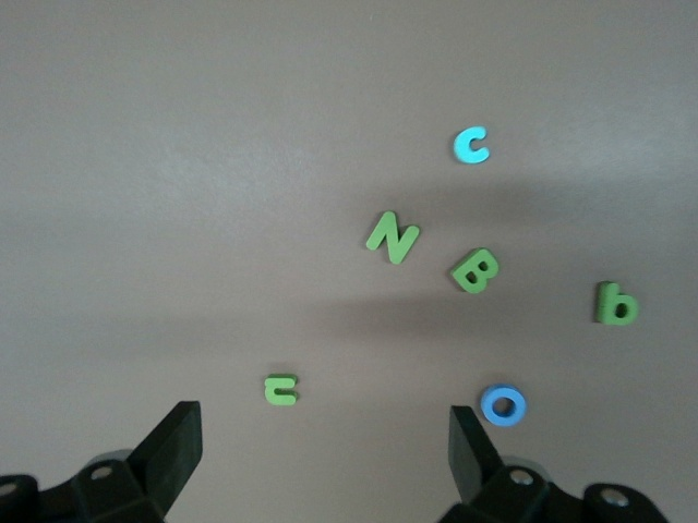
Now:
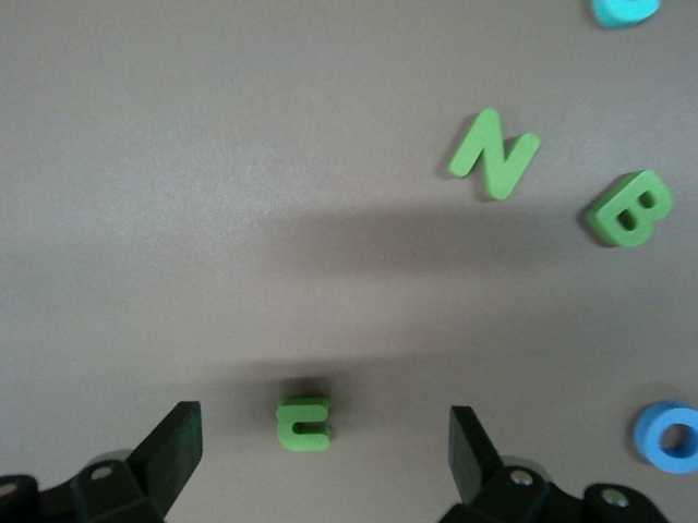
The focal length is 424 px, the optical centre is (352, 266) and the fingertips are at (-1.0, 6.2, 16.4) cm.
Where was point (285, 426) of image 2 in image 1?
[270, 390]
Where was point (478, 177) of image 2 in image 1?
[383, 249]
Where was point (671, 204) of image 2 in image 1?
[497, 269]
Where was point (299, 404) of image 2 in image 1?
[278, 377]
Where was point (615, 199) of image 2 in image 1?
[465, 265]
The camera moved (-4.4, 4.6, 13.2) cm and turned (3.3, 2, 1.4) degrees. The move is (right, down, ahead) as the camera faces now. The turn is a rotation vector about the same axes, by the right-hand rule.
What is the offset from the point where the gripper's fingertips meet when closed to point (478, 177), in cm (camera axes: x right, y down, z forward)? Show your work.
Same point in image 1: (383, 249)
Lens distortion: small
Corrected for the turn = (383, 249) rotated by (-3.3, -2, -1.4) degrees = (368, 273)
Disparity in x = 368 − 478 = -110 px
Pixels from centre = 368 − 352 = 16 px
Depth = (focal length × move right − pixels from centre × move ahead) ÷ disparity = (424 × (-4.4) − 16 × 13.2) ÷ (-110) = (-1865.6 − 211.2) ÷ (-110) = -2076.8 ÷ (-110) = 18.9 cm
Right of the camera = (x − centre x) × depth ÷ focal length = (478 − 352) × 18.9 ÷ 424 = 5.6 cm
Down from the camera = (y − centre y) × depth ÷ focal length = (177 − 266) × 18.9 ÷ 424 = -4.0 cm
Offset = (right, down, depth) − fingertips = (5.6, -4.0, 18.9) − (-1.0, 6.2, 16.4) = (6.6, -10.2, 2.5) cm
Between the fingers? no
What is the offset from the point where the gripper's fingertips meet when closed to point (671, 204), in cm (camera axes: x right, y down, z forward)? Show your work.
Same point in image 1: (497, 269)
Lens distortion: small
Corrected for the turn = (497, 269) rotated by (-3.3, -2, -1.4) degrees = (481, 290)
Disparity in x = 481 − 671 = -190 px
Pixels from centre = 481 − 352 = 129 px
Depth = (focal length × move right − pixels from centre × move ahead) ÷ disparity = (424 × (-4.4) − 129 × 13.2) ÷ (-190) = (-1865.6 − 1702.8) ÷ (-190) = -3568.4 ÷ (-190) = 18.8 cm
Right of the camera ≈ 14.3 cm
Down from the camera ≈ -2.8 cm
Offset = (right, down, depth) − fingertips = (14.3, -2.8, 18.8) − (-1.0, 6.2, 16.4) = (15.3, -9.0, 2.4) cm
Between the fingers? no
